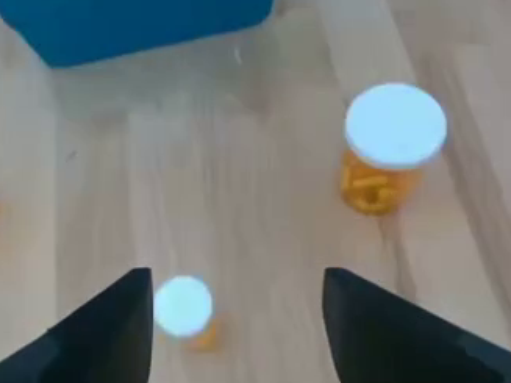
[request] If the gripper sweeps from the far left of the camera view to the far right, does it pass the white cap seen at x=397, y=121 after or before passing its current position?
[reply] after
[request] To move the white cap seen at x=397, y=121 farther from the middle of the picture, which way would it have to go, left or right?
[reply] right
